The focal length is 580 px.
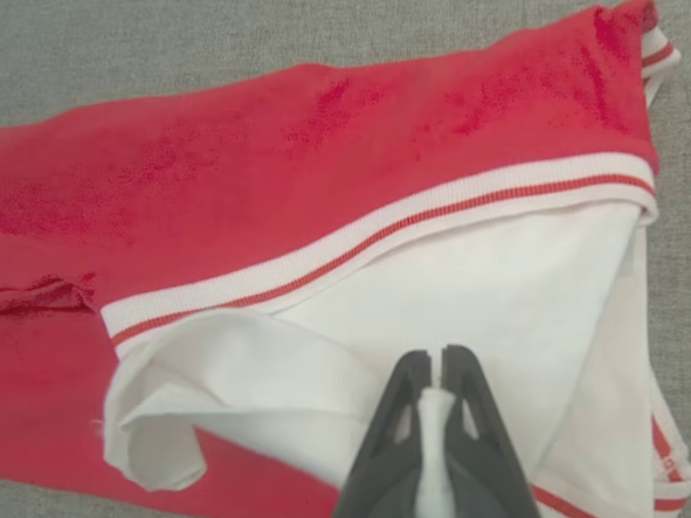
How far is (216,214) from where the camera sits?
18.7cm

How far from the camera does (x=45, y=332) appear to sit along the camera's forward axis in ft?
0.673

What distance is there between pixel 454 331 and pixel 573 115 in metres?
0.062

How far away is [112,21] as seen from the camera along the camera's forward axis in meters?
0.263

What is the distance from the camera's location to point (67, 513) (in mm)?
195

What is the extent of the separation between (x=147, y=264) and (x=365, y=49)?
10.5cm

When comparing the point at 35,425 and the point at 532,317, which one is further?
the point at 35,425

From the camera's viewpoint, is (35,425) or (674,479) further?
(35,425)

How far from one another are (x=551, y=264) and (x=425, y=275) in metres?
0.030

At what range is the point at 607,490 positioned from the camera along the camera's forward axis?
0.124 metres

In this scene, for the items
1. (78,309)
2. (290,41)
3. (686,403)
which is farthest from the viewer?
(290,41)

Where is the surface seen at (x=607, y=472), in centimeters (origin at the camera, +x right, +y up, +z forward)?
(6.1, -5.0, 12.4)

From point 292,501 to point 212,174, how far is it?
0.103 metres

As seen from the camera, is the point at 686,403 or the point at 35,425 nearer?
the point at 686,403

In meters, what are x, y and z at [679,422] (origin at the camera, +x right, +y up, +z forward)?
(0.090, -0.044, 0.143)

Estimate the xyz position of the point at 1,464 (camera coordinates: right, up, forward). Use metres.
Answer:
(-0.117, -0.071, 0.207)

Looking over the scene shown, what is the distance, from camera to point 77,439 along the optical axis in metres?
0.195

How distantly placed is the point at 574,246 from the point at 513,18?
111 mm

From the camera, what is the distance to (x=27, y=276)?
199 mm

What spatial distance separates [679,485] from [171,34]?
0.240 meters

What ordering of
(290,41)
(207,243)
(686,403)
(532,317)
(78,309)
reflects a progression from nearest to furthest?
(532,317)
(686,403)
(207,243)
(78,309)
(290,41)

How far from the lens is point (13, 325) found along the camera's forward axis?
21.1 centimetres

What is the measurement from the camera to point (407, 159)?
6.28 inches
